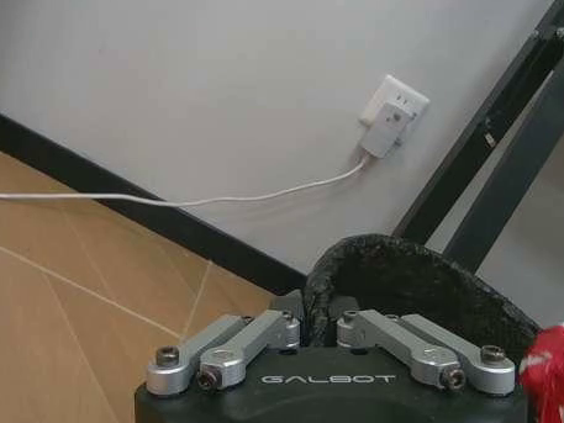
What's the depth of pixel <320, 136> in this frame? Report lengths in cm. 80.6 centimetres
depth from camera for pixel <201, 179>
Report lengths in cm. 84.0 centimetres
Check which of pixel <41, 244> and pixel <82, 407> is farther from the camera. pixel <41, 244>
